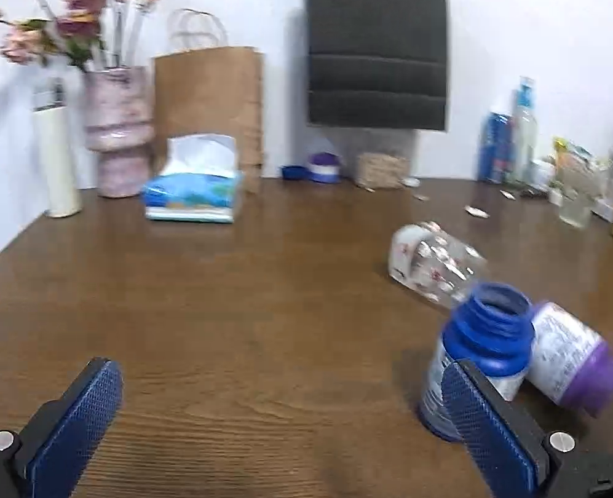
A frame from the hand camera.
- Depth reading at pixel x=88, y=19?
- Approximately 0.416 metres.
- Estimate the distance that separates pixel x=409, y=401 and pixel x=252, y=339.
- Around 0.141 metres, point to point.
- i need the depth for pixel x=439, y=166
- Close to 0.810 metres.
- How far is pixel x=438, y=361 from me, looking through this camera?
- About 0.218 metres from the camera.
- Give me the range from the camera to pixel x=336, y=378.
- Depth: 0.278 metres.
- How far is it from pixel x=439, y=166 over to pixel x=438, y=361?
- It's about 0.682 metres.
- Range to pixel x=252, y=339?
- Maybe 0.316 metres.
- Can you tell how much farther the camera is from pixel x=234, y=283 than from pixel x=409, y=401?
- Something like 0.139 metres.
